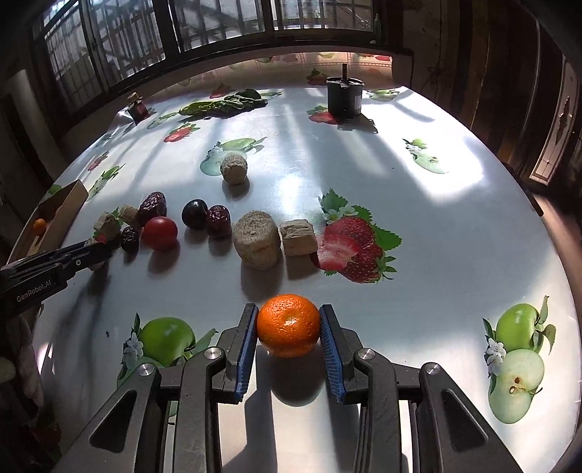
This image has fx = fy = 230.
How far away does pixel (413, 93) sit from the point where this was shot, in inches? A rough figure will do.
~14 inches
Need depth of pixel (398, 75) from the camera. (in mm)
~922 millimetres
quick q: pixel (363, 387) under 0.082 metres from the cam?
Yes
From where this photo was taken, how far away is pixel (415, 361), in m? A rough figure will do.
~0.11 metres
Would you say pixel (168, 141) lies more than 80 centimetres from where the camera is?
No
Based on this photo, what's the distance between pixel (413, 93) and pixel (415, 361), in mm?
~480 millimetres
